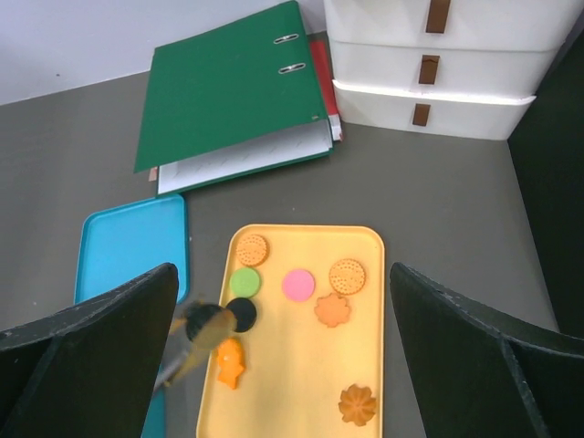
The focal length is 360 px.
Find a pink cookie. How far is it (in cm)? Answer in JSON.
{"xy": [298, 280], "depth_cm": 49.2}
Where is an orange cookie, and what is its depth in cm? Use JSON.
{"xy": [348, 273], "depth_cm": 47.8}
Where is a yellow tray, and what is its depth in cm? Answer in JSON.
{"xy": [301, 360], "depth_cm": 45.3}
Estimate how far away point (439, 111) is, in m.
0.504
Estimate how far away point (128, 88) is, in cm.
73.7
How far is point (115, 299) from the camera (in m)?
0.099
